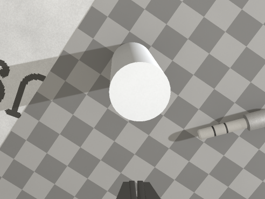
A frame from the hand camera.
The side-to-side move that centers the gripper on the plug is 0.07 m right.
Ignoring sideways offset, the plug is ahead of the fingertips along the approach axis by 0.06 m.
